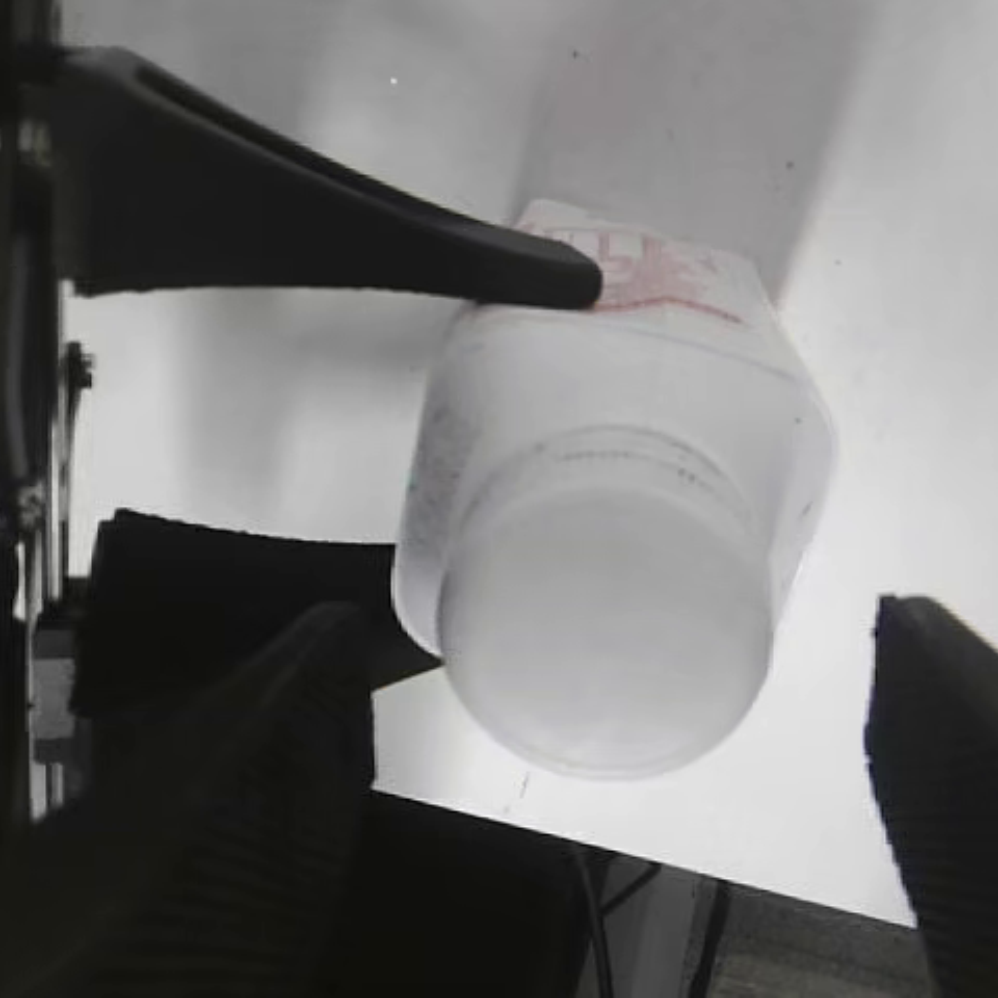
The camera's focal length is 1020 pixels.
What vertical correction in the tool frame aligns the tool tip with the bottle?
2.5 centimeters up.
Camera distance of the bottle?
11.4 centimeters.
